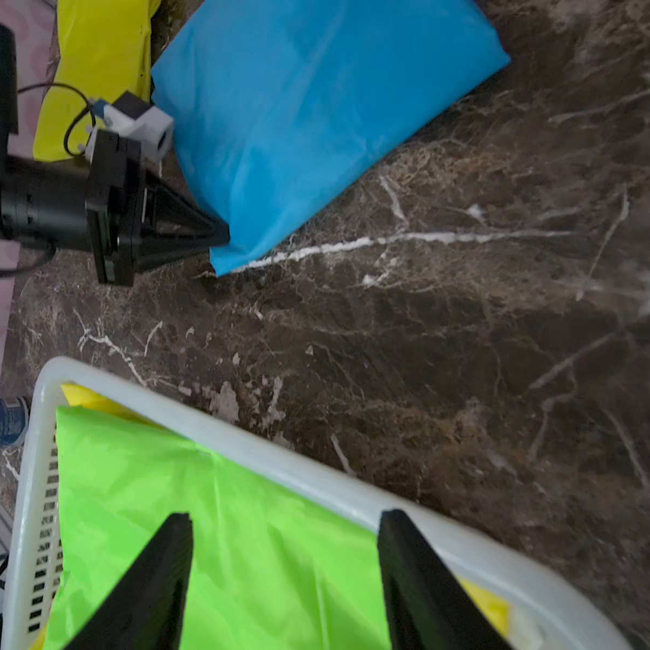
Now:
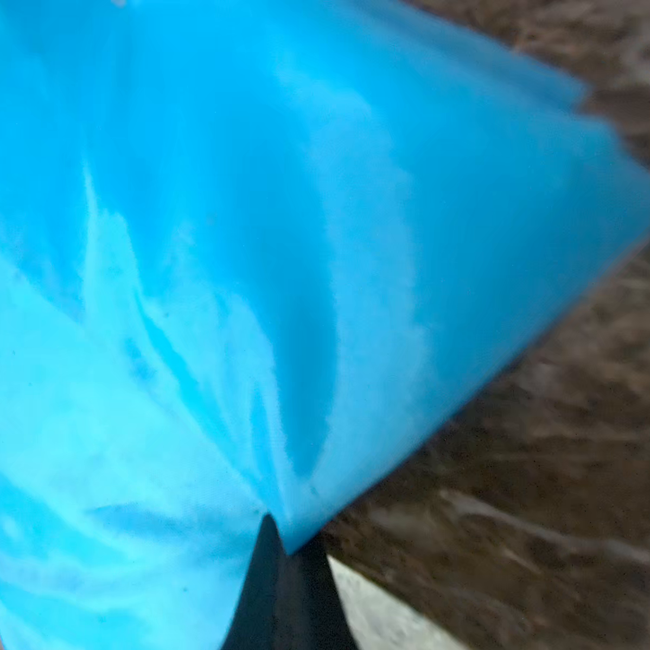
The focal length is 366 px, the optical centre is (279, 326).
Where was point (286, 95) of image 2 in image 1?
out of view
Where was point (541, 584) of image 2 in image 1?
[599, 130]
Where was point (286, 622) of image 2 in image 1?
on the gripper
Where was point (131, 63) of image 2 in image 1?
out of view
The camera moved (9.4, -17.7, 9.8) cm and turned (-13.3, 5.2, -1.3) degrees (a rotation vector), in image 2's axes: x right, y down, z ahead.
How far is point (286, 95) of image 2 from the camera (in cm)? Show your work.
Same point in image 1: out of view, so can't triangulate
Depth ≈ 7.2 cm
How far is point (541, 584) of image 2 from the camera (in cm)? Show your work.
Same point in image 1: (599, 130)
Lens distortion: small, but non-square pixels can throw off triangulation
Depth ≈ 7.3 cm
